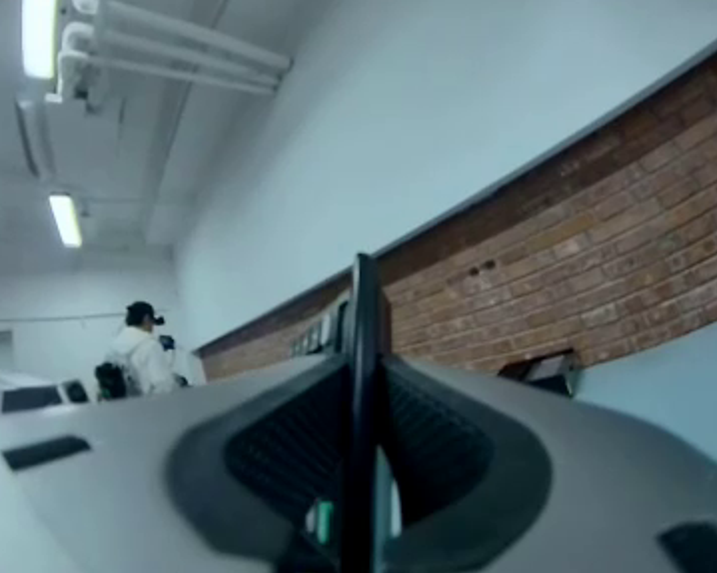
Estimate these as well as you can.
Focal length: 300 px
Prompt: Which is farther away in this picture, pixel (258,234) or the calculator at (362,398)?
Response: Looks like pixel (258,234).

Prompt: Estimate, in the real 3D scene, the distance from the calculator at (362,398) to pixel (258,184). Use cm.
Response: Estimated: 201.3 cm.

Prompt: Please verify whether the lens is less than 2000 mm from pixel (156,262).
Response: No.

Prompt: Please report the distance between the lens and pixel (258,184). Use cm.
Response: Somewhere near 186.7 cm.

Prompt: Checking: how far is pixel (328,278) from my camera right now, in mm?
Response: Its depth is about 1471 mm.

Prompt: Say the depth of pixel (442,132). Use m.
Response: 0.899 m.

